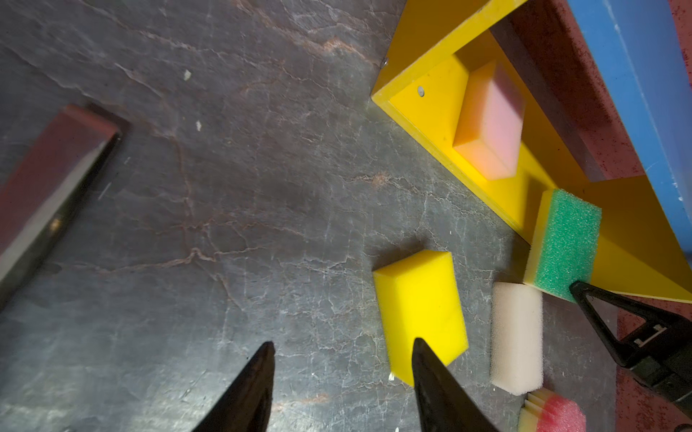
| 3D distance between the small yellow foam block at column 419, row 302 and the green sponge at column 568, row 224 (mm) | 240 |
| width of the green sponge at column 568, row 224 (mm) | 81 |
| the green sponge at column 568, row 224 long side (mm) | 117 |
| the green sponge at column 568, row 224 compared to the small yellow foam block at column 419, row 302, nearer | small yellow foam block |
